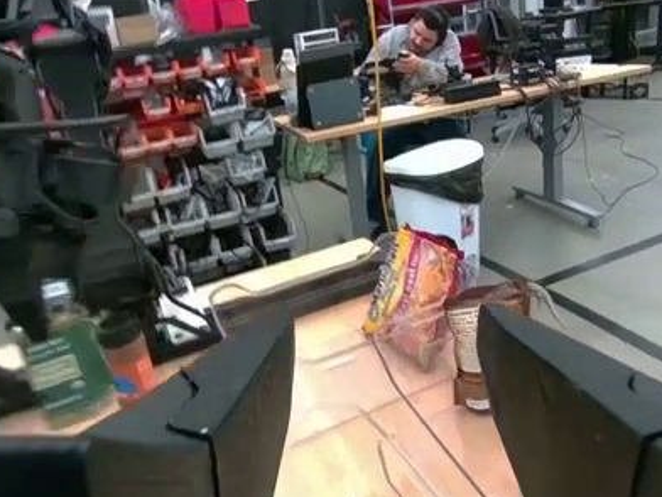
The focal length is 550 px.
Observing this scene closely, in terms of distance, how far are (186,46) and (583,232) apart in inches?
85.23

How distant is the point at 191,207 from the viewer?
228.7 cm

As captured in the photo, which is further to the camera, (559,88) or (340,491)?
(559,88)

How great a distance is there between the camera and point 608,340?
200.1cm

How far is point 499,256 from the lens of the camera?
2776 millimetres

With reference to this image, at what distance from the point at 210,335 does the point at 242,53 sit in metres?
1.83

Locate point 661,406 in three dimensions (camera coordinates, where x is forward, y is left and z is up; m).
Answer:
(0.064, -0.039, -0.019)

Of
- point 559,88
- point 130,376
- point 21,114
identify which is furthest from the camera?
point 559,88

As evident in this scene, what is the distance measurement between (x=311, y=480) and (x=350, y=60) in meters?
2.12

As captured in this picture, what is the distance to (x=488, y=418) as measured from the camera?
0.51 m

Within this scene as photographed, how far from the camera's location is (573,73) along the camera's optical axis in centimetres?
267.4

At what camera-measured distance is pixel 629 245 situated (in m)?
2.64

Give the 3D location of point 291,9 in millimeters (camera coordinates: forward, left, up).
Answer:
(4736, 352, 2116)

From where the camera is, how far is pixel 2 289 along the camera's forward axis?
1.281 ft

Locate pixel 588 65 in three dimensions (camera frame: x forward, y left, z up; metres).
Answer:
(2.834, -1.364, 0.972)

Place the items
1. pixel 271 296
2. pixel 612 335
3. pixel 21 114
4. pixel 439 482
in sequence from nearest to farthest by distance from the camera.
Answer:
pixel 21 114 < pixel 439 482 < pixel 271 296 < pixel 612 335

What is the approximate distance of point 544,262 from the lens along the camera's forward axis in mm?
2619

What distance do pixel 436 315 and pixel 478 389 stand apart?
0.10 metres

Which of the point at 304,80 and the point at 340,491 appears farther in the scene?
the point at 304,80

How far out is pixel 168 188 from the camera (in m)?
2.25

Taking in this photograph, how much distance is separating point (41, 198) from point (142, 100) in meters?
1.94

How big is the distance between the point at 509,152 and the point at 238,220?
275.3 cm

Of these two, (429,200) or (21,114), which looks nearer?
(21,114)
